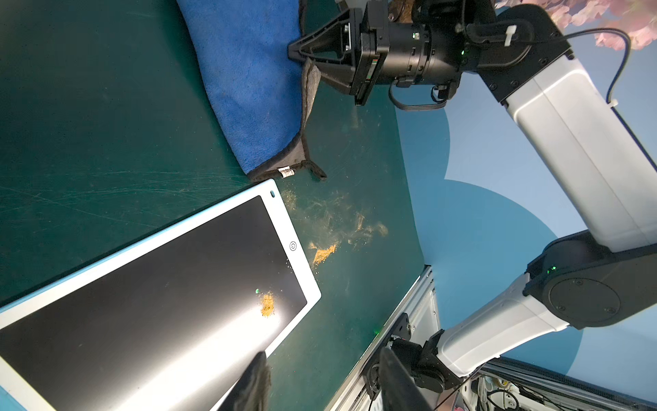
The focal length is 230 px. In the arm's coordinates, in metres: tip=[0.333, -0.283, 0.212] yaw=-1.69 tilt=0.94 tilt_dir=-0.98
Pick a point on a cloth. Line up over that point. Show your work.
Cloth: pixel (243, 35)
Spot straight below the gripper: (183, 285)
Error right in the picture ≈ 0.037 m
Error up in the picture ≈ 0.250 m
Picture right, in the arm's axes = (cos(yaw), sin(yaw)) = (cos(-1.69), sin(-1.69)) = (-0.119, -0.993)
Picture up, in the arm's axes = (-sin(yaw), cos(yaw)) = (0.993, -0.119)
Move = error right * picture right + error up * picture up = 0.037 * (-0.119, -0.993) + 0.250 * (0.993, -0.119) = (0.244, -0.066) m
Target = tip + move = (0.333, -0.283) + (0.244, -0.066) = (0.577, -0.349) m
Length of the move = sqrt(0.244^2 + (-0.066)^2) = 0.253 m
Lined up before moving (within 0.02 m)? 0.253 >= 0.02, so no
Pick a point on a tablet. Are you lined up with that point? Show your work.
Tablet: pixel (144, 333)
Spot straight below the gripper: (183, 285)
Error right in the picture ≈ -0.029 m
Error up in the picture ≈ -0.036 m
Picture right, in the arm's axes = (cos(yaw), sin(yaw)) = (cos(-1.69), sin(-1.69)) = (-0.119, -0.993)
Picture up, in the arm's axes = (-sin(yaw), cos(yaw)) = (0.993, -0.119)
Move = error right * picture right + error up * picture up = -0.029 * (-0.119, -0.993) + (-0.036) * (0.993, -0.119) = (-0.032, 0.033) m
Target = tip + move = (0.333, -0.283) + (-0.032, 0.033) = (0.301, -0.250) m
Length of the move = sqrt((-0.032)^2 + 0.033^2) = 0.046 m
Lined up (within 0.02 m)? 0.046 >= 0.02, so no
